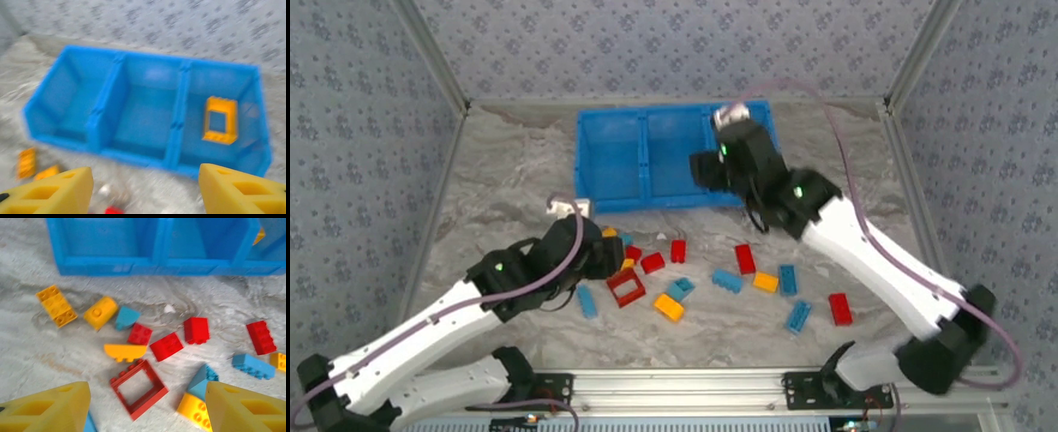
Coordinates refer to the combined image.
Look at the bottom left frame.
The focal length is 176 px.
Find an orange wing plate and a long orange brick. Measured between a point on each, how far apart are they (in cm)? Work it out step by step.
Orange wing plate: at (125, 352), depth ≈ 25.3 cm
Long orange brick: at (55, 305), depth ≈ 26.0 cm
Difference across the image ≈ 12.5 cm
Depth difference = 26.0 - 25.3 = 0.7 cm
Distance = sqrt(difference across the image^2 + depth difference^2) = sqrt(12.5^2 + 0.7^2) = 12.5 cm
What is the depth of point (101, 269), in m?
0.27
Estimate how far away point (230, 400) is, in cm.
6.8
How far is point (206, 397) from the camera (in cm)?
9.1
